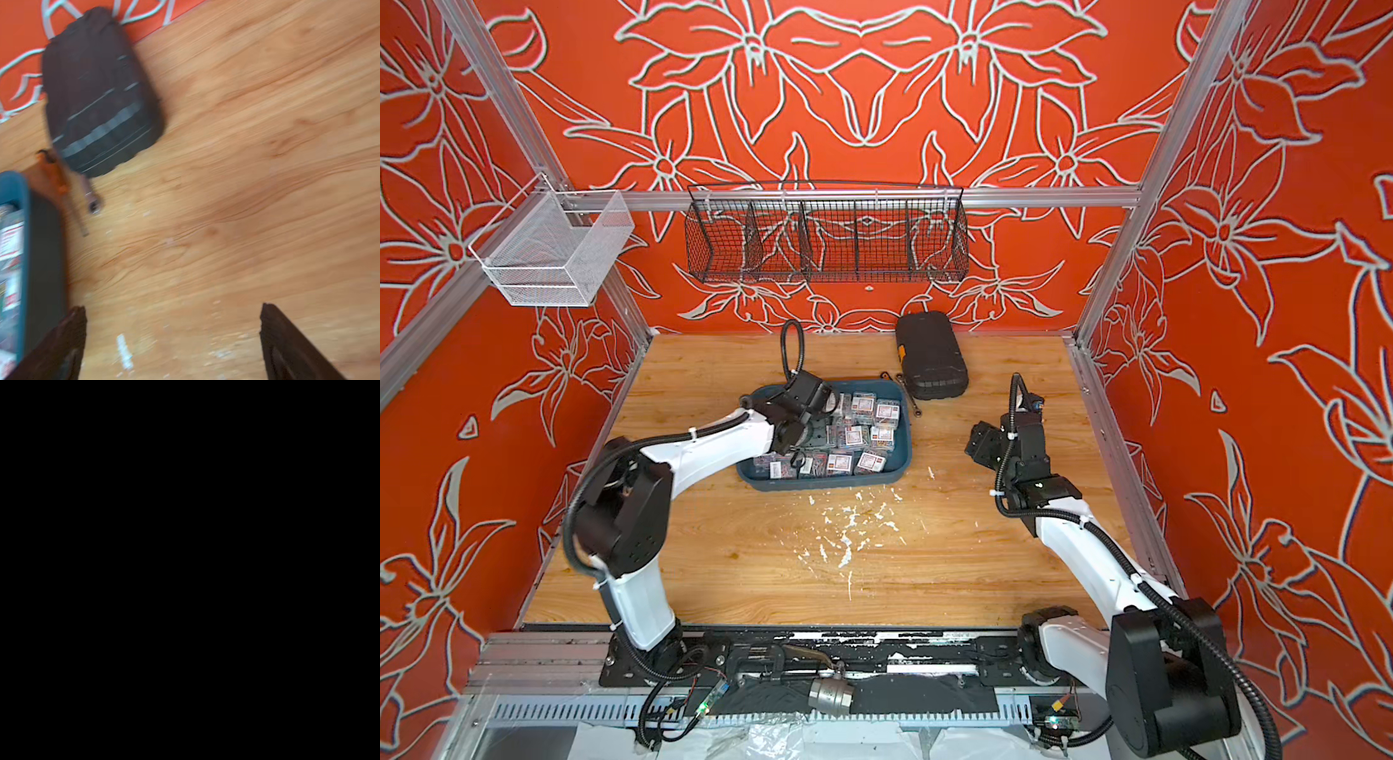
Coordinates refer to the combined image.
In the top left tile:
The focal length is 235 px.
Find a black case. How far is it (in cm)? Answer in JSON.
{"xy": [99, 96], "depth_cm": 27.6}
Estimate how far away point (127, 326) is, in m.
0.23
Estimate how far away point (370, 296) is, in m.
0.17
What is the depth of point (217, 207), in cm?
24.3
